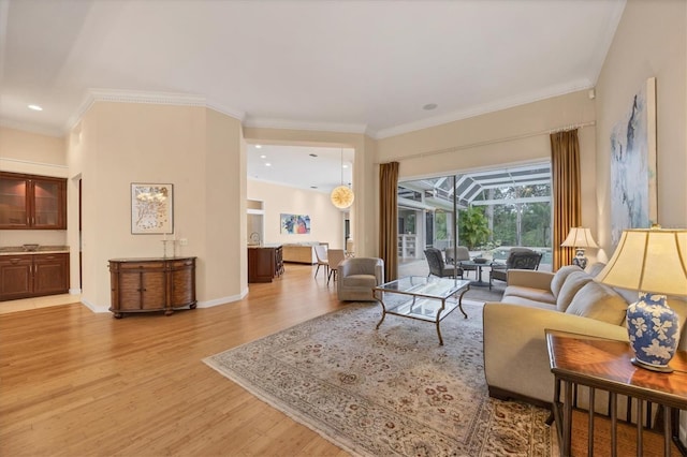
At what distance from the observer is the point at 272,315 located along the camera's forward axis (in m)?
4.21

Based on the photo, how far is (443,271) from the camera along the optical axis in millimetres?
5773

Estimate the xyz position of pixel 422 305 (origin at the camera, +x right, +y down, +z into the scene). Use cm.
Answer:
(114, 111, 403)

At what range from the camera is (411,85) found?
409 centimetres

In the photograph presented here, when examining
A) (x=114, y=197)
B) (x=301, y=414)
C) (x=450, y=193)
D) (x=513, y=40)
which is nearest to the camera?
(x=301, y=414)

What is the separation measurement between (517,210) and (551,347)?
4442 mm

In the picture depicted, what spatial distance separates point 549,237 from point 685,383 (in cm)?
415

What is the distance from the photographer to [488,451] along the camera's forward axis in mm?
1644

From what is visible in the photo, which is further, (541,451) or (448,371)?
(448,371)

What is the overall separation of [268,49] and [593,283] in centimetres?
405

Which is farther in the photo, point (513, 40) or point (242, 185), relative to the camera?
point (242, 185)

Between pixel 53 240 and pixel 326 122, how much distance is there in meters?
6.17

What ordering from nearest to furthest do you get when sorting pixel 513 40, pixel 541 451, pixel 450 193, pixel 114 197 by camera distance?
pixel 541 451
pixel 513 40
pixel 114 197
pixel 450 193

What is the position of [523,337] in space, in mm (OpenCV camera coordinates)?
(1311, 794, 2031)

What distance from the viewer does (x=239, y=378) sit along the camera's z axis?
245 cm

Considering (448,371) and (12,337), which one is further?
(12,337)

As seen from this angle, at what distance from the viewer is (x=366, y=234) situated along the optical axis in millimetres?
5797

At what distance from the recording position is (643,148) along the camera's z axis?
211 centimetres

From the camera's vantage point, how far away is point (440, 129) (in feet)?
17.2

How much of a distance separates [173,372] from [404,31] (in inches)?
161

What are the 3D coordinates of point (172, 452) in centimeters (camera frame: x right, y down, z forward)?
(-101, 131, 164)

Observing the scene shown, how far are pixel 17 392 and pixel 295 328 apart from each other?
8.02ft

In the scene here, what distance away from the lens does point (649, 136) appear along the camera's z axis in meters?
1.99
